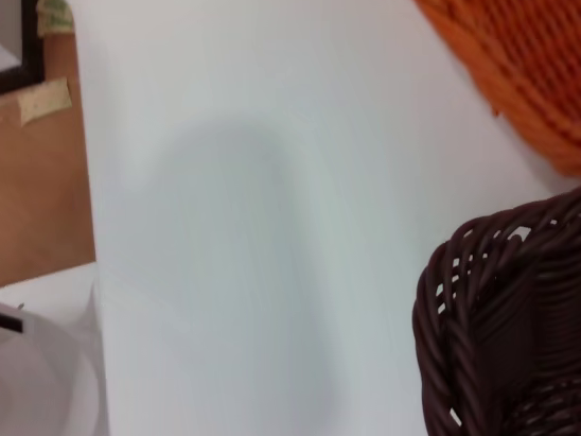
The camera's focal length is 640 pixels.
which nearer the surface at (339, 246) or the wooden floor at (22, 182) ... The surface at (339, 246)
camera depth of the surface at (392, 120) ... 32cm
true distance the wooden floor at (22, 182) to the surface at (579, 339) ... 124cm
the surface at (379, 198) observed depth ... 31cm
depth reading for the surface at (37, 101) ... 136cm
